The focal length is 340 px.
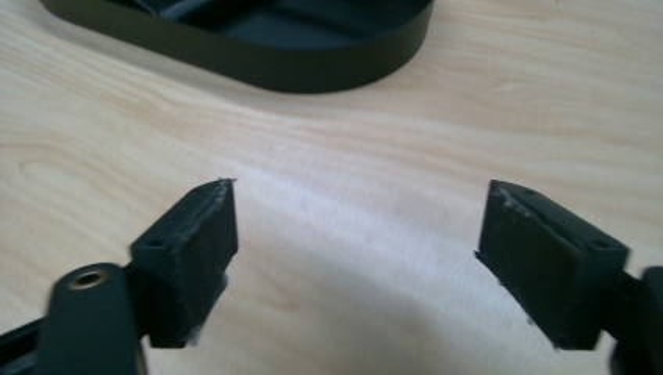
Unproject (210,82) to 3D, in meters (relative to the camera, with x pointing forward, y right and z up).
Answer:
(0.190, -0.068, 0.059)

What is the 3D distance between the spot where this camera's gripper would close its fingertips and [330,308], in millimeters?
44

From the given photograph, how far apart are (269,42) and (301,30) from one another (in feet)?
0.071

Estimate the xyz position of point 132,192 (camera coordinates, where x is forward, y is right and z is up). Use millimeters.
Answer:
(155, -91, -3)

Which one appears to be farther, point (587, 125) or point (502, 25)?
point (502, 25)

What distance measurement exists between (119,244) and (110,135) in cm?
6.3

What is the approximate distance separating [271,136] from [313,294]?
0.265 ft

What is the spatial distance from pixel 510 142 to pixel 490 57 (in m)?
0.064

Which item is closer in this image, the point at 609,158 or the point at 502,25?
the point at 609,158

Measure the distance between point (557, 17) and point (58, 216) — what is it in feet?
0.991

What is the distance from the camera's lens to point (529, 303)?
0.079 metres

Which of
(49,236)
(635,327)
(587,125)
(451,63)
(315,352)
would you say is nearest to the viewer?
(635,327)

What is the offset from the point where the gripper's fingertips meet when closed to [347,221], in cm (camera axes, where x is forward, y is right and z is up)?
(3.5, -0.1, -0.8)

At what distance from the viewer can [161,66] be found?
198 mm

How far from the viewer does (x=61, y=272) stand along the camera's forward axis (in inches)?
5.36

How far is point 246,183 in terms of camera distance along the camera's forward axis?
0.514 ft

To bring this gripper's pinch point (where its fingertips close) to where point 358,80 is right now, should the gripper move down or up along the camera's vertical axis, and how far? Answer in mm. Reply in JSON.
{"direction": "up", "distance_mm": 64}

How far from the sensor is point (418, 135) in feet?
0.557

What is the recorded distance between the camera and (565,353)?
0.395 feet

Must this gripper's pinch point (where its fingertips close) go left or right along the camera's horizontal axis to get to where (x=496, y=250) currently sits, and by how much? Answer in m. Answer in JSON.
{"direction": "right", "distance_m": 0.035}

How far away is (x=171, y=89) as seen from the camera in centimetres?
18.8

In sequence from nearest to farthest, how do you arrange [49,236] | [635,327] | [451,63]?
[635,327], [49,236], [451,63]

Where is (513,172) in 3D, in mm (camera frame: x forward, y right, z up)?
(158, 86, 7)

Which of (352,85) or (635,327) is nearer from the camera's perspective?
(635,327)

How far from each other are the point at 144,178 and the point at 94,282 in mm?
107

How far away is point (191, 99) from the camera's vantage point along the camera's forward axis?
0.604 feet

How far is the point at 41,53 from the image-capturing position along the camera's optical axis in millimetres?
204
